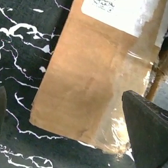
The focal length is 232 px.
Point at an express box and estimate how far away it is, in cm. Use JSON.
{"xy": [115, 46], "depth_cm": 16.1}
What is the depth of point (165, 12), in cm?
16.8
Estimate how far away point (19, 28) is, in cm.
23.3
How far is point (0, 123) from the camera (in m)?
0.13
